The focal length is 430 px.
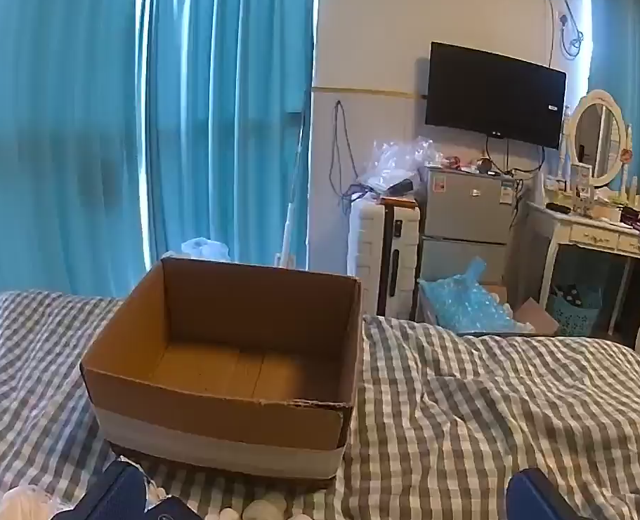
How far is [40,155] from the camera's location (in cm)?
134.2

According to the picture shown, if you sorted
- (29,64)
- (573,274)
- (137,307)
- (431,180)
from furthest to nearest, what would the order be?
(573,274) > (431,180) > (29,64) > (137,307)

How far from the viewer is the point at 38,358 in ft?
1.517

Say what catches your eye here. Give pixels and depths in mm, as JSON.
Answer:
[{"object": "cardboard box", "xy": [224, 425], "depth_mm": 291}]

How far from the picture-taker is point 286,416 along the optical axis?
0.286 metres

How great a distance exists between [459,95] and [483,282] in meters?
0.896

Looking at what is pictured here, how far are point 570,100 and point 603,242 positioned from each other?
782 mm

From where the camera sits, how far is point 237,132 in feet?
6.985

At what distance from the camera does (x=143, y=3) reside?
1.873m

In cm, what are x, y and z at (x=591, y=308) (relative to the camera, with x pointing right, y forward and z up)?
(130.1, 178.3, -17.8)

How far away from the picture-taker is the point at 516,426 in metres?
0.350

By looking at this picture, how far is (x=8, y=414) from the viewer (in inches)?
14.22

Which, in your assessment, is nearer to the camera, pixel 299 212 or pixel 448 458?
pixel 448 458

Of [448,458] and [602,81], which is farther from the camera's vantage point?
[602,81]

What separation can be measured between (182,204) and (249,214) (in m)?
0.369

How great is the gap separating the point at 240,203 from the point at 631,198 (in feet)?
6.801

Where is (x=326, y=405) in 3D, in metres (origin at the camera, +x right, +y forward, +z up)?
(0.004, 0.283, -0.098)

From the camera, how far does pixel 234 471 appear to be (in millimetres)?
317
